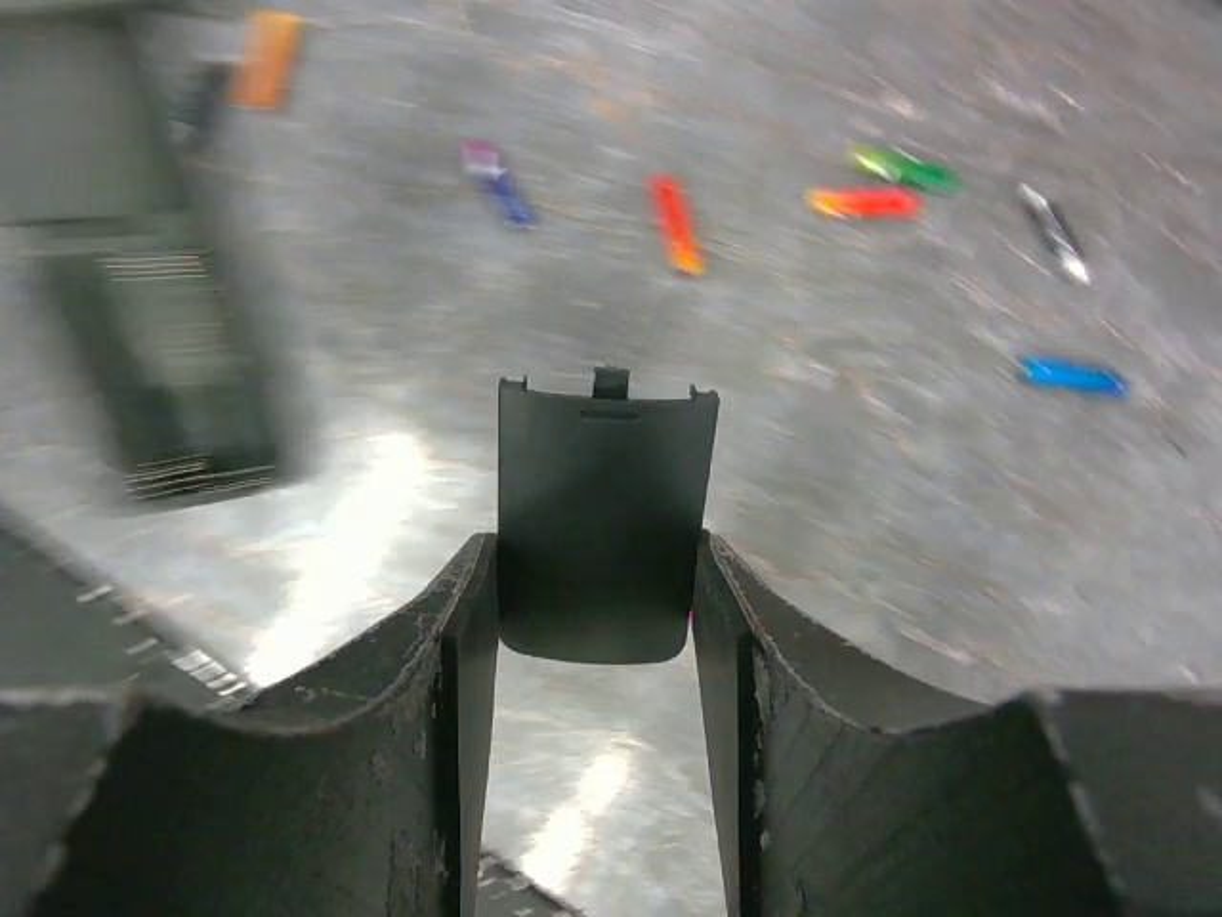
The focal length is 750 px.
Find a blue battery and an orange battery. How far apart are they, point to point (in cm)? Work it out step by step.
Blue battery: pixel (1037, 371), depth ≈ 31.3 cm
Orange battery: pixel (260, 81), depth ≈ 33.1 cm
Offset across the image ≈ 36.3 cm
Depth offset = 33.1 - 31.3 = 1.8 cm
Straight-line distance = √(offset across the image² + depth offset²) = √(36.3² + 1.8²) = 36.3 cm
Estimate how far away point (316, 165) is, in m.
0.332
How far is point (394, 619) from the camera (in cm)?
10.1
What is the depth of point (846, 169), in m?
0.328
